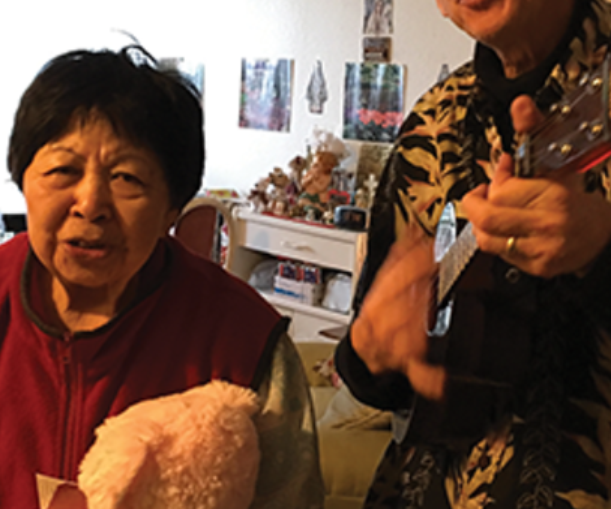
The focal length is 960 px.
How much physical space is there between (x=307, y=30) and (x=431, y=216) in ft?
11.3

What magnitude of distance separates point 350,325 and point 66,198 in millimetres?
318

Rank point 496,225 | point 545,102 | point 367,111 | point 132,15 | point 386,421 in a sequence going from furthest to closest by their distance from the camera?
point 132,15 → point 367,111 → point 386,421 → point 545,102 → point 496,225

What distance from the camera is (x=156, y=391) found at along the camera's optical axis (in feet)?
3.12

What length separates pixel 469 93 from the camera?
1015mm

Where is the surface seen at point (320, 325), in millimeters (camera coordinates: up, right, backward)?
(-289, 62, -3968)

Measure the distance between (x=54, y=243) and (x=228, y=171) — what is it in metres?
3.90

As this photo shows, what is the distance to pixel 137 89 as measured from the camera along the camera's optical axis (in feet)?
3.12

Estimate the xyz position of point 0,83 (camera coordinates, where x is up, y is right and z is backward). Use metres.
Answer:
(1.05, -1.86, -5.90)

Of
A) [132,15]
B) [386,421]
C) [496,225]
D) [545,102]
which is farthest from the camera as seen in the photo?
[132,15]

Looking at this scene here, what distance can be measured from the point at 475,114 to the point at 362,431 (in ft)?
5.31

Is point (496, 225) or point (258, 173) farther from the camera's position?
point (258, 173)

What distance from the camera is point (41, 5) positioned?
18.3ft

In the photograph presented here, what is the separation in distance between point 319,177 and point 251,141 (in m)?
0.71

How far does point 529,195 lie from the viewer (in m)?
0.70

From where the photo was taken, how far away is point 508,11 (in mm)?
913

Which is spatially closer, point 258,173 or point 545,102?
point 545,102

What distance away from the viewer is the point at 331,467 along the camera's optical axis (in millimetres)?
2322

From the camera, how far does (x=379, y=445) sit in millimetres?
2411

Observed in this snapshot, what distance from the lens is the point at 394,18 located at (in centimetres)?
399

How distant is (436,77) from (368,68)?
35 centimetres

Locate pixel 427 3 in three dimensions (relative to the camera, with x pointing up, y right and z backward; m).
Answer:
(1.01, 0.49, -3.86)

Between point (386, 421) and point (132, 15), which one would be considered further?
point (132, 15)
